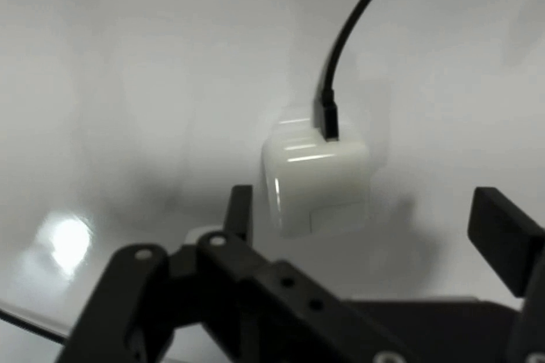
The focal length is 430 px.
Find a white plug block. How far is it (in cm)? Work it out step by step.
Location: (315, 167)
Edge pixels: (314, 128), (319, 232)
Apparent size = √((319 - 314)² + (232 - 128)²) = 104 px
Actual size ≈ 4.7 cm
Depth = focal length · actual size / apparent size = 430 · 4.7 / 104 = 19.4 cm
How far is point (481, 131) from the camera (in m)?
0.22
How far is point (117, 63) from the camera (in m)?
0.18
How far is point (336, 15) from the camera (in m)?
0.18
